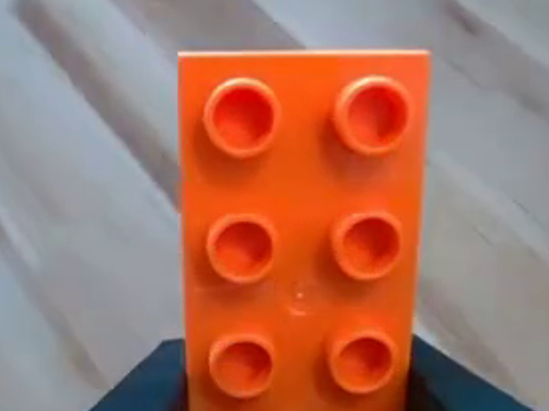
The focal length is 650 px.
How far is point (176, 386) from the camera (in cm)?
8.6
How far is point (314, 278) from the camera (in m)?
0.085
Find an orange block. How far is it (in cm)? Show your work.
Position in the image: (304, 270)
Edges: (184, 274), (418, 274)
Size in pixels = 418 - 184 = 234 px
True size ~ 3.1 cm
Distance = focal length * true size / size in pixels = 650 * 3.1 / 234 = 8.6 cm
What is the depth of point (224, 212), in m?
0.084
